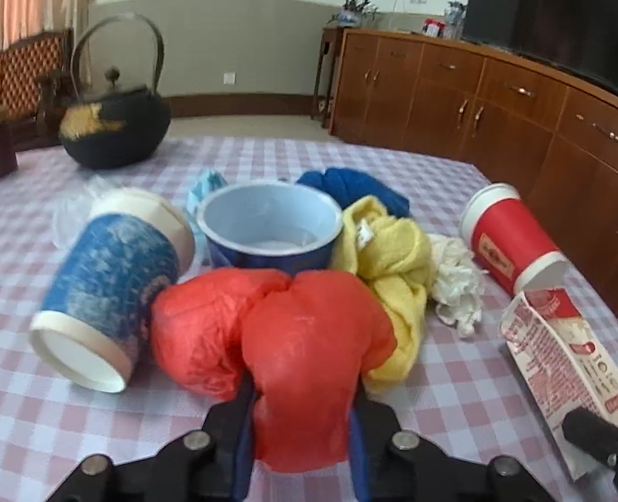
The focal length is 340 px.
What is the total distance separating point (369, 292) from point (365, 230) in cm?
6.5

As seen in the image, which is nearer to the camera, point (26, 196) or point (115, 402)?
point (115, 402)

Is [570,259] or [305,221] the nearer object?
[305,221]

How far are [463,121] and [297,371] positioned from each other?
4.572 feet

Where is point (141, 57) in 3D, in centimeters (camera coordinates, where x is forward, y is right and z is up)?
(192.7, -115.8, 141.7)

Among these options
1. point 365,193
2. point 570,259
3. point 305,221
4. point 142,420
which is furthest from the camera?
point 570,259

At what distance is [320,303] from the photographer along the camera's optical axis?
0.369ft

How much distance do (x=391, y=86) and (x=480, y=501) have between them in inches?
71.50

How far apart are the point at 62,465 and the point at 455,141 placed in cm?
147.4

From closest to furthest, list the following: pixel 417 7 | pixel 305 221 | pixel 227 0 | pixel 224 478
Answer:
pixel 224 478
pixel 305 221
pixel 417 7
pixel 227 0

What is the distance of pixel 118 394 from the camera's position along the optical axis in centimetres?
13.6

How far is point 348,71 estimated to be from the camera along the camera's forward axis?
1932mm

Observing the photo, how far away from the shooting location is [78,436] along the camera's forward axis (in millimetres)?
111

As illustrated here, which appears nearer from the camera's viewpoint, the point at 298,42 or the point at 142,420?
the point at 142,420

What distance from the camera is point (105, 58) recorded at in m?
1.820

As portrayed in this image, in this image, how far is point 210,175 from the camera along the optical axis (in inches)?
9.13

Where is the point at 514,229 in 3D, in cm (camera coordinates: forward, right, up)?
(22.3, 15.3, 2.0)

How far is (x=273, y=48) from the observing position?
2231mm

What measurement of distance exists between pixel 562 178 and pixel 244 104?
2214mm

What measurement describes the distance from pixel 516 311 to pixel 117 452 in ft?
0.716

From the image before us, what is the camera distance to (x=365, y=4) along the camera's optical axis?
1943mm

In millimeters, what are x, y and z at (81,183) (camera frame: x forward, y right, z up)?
(322, -257, 85)

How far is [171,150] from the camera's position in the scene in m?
0.415
